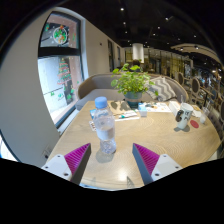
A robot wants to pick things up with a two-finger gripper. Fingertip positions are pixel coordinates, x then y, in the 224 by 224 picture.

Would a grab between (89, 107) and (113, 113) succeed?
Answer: Yes

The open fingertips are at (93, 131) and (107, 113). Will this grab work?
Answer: No

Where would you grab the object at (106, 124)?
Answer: [[89, 108], [114, 112]]

